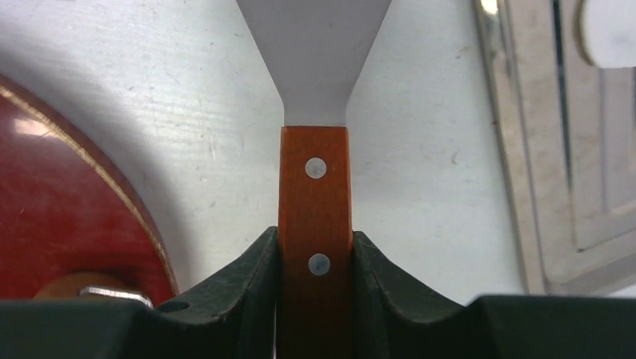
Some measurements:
### Report the depth value at the wrapper at (634, 17).
approximately 0.188 m

### which is deeper the spatula at (314, 181) or the tray at (581, 155)
the tray

### Check whether the point at (464, 301) lies at a greater depth than the point at (405, 299). True or false?
true

### Quick one: the point at (191, 259) or the point at (126, 179), which is farther out from the camera?
the point at (191, 259)

### Camera distance of the point at (488, 310)?
approximately 0.033 m

### Is distance camera to the point at (246, 272) smaller than 0.2 m? True or false?
true

### At what distance from the camera does the point at (416, 25) appear?
approximately 0.179 m

